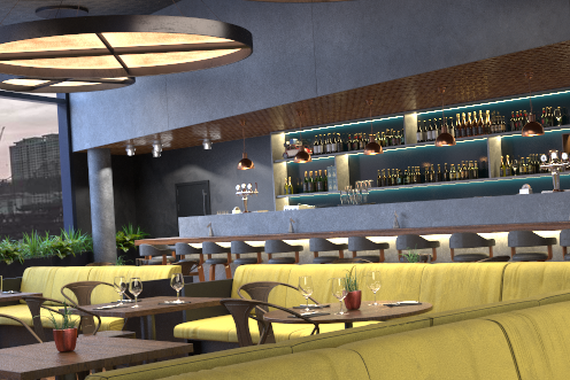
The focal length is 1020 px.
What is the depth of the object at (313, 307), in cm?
632.2
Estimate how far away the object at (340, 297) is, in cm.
582.5
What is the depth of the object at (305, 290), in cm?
615.4
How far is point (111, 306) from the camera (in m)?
7.23
